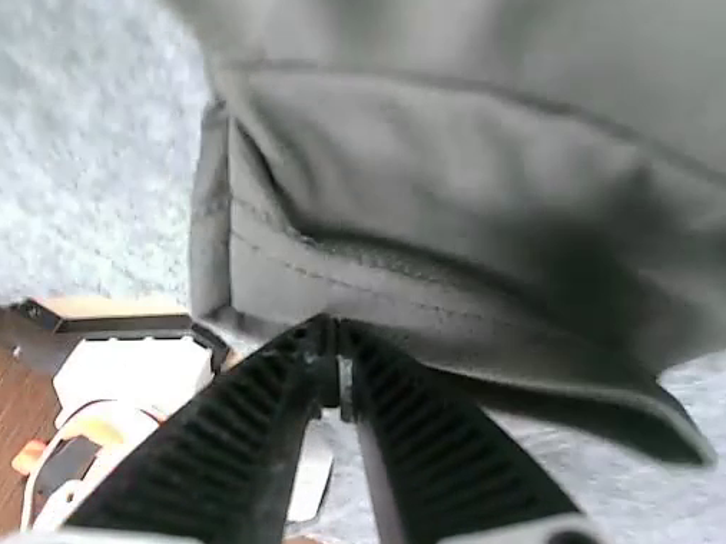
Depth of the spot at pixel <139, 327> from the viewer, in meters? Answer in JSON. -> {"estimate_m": 0.216}
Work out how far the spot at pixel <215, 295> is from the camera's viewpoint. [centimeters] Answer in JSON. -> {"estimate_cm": 17.8}
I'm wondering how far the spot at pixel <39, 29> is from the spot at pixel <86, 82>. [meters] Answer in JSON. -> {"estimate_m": 0.014}
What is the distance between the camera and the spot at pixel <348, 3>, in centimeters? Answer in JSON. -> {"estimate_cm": 11.2}
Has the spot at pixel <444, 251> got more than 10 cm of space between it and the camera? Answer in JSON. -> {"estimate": true}
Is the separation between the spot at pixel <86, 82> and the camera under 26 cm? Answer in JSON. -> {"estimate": true}
